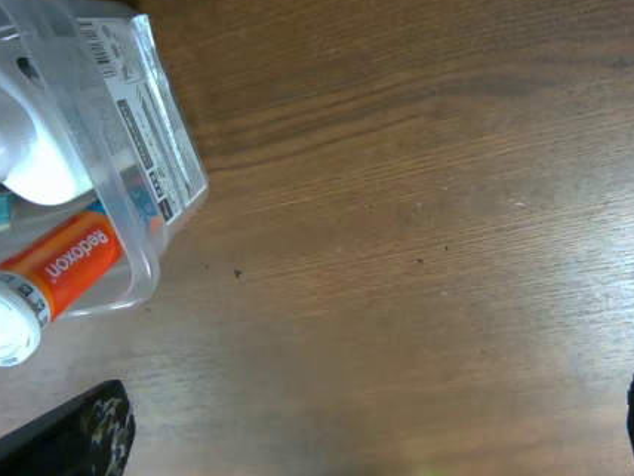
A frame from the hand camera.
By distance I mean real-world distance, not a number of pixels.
> What is the direct line distance between the spot at pixel (11,196) and the spot at pixel (548,322)? No need to be exact. Reply in plain English.
That's roughly 34 cm.
> What is the direct line distance between the spot at pixel (258,52) and the spot at pixel (88,291)? No need to be exact. Reply in plain English.
That's roughly 14 cm.
> What is the direct line distance between the spot at pixel (5,411) and the spot at pixel (83,245)? No need to be exact. Reply in plain English.
That's roughly 29 cm.
> What depth would a depth sensor at the camera report for the spot at pixel (258,52)? No need to be exact. Reply in plain English.
I'd say 25 cm.
> From this vantage point, how far off is the spot at pixel (83,245)? No need to be exact. Reply in plain English.
Looks like 20 cm.
> From the camera's viewpoint, is the spot at pixel (5,411) closer in than the spot at pixel (277,183)? (yes/no)
No
